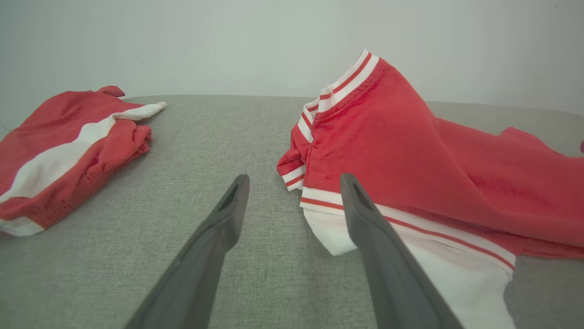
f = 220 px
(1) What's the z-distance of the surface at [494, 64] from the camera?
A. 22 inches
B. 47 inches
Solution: A. 22 inches
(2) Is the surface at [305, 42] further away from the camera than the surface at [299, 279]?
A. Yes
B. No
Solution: A. Yes
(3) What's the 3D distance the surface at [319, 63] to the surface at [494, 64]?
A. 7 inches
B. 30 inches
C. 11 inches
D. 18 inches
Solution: D. 18 inches
